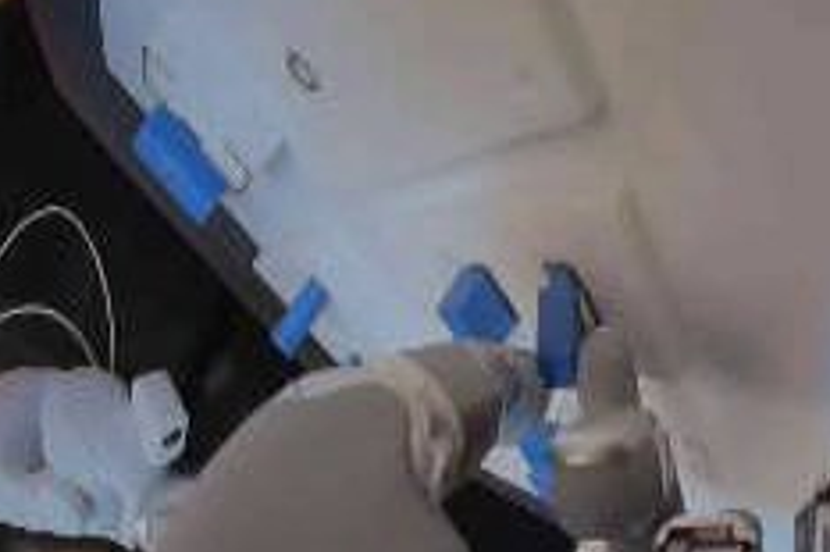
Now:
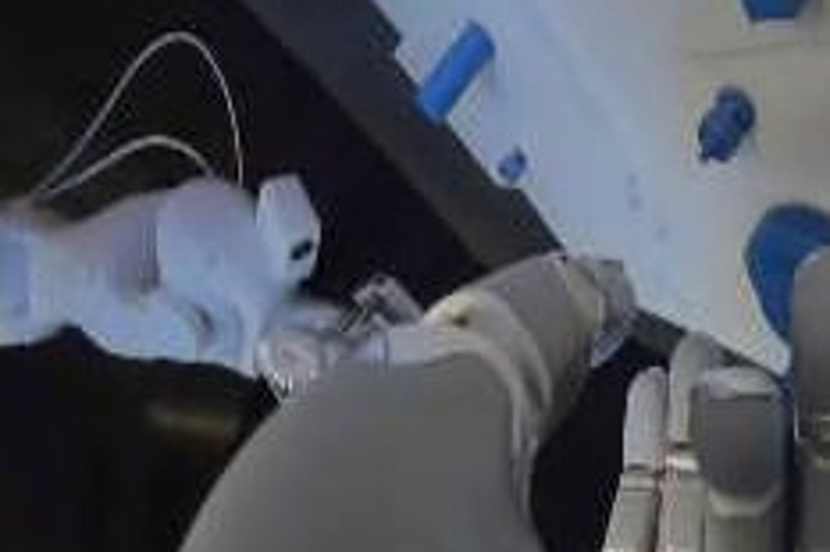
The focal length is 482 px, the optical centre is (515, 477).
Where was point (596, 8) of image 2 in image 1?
[407, 298]
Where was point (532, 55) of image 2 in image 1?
[367, 310]
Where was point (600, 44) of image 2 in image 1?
[412, 317]
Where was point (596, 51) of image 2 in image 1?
[411, 320]
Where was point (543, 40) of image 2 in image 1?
[373, 304]
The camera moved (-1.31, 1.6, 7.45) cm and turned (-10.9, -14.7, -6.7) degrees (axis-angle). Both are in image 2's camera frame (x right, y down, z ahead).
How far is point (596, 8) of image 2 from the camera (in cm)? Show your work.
Match in image 1: (407, 298)
Lens distortion: too large to triangulate
Estimated depth: about 13.3 cm
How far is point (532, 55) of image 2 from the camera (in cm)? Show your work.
Match in image 1: (367, 310)
Lens distortion: too large to triangulate
Estimated depth: about 18.1 cm
